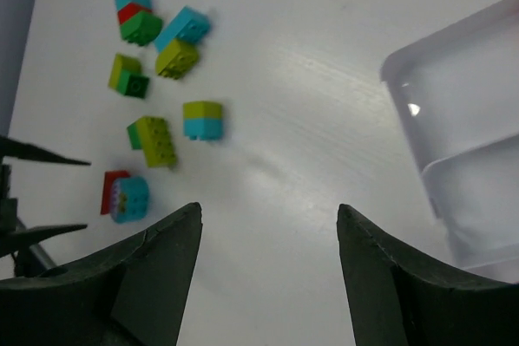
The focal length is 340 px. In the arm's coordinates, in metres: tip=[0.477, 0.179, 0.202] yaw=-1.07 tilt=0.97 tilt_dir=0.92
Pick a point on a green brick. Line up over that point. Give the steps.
Green brick: at (141, 29)
Spot straight below the gripper: (379, 184)
Error right in the image: about -0.288 m
Error up in the image: about 0.187 m
Image right, in the arm's axes = (cos(yaw), sin(yaw)) = (cos(-1.07), sin(-1.07)) = (0.480, -0.877)
Image up, in the arm's axes = (-sin(yaw), cos(yaw)) = (0.877, 0.480)
Move = error right * image right + error up * image up = -0.288 * (0.480, -0.877) + 0.187 * (0.877, 0.480) = (0.026, 0.342) m
Goal = tip + move = (0.477, 0.179) + (0.026, 0.342) = (0.503, 0.521) m
Distance to move = sqrt(0.026^2 + 0.342^2) = 0.343 m
Lined up before the move (within 0.02 m)? 0.343 >= 0.02, so no
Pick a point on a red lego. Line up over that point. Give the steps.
Red lego: at (110, 176)
Spot straight below the gripper: (379, 184)
Error right in the image: about -0.358 m
Error up in the image: about 0.000 m
Image right, in the arm's axes = (cos(yaw), sin(yaw)) = (cos(-1.07), sin(-1.07)) = (0.480, -0.877)
Image up, in the arm's axes = (-sin(yaw), cos(yaw)) = (0.877, 0.480)
Move = error right * image right + error up * image up = -0.358 * (0.480, -0.877) + 0.000 * (0.877, 0.480) = (-0.172, 0.314) m
Goal = tip + move = (0.477, 0.179) + (-0.172, 0.314) = (0.305, 0.493) m
Distance to move = sqrt((-0.172)^2 + 0.314^2) = 0.358 m
Lined up before the move (within 0.02 m)? 0.358 >= 0.02, so no
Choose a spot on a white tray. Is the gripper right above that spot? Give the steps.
White tray: at (469, 87)
Spot straight below the gripper: (379, 184)
Error right in the image: about 0.071 m
Error up in the image: about 0.081 m
Image right, in the arm's axes = (cos(yaw), sin(yaw)) = (cos(-1.07), sin(-1.07)) = (0.480, -0.877)
Image up, in the arm's axes = (-sin(yaw), cos(yaw)) = (0.877, 0.480)
Move = error right * image right + error up * image up = 0.071 * (0.480, -0.877) + 0.081 * (0.877, 0.480) = (0.105, -0.023) m
Goal = tip + move = (0.477, 0.179) + (0.105, -0.023) = (0.582, 0.156) m
Distance to move = sqrt(0.105^2 + (-0.023)^2) = 0.107 m
Lined up (within 0.02 m)? 0.107 >= 0.02, so no
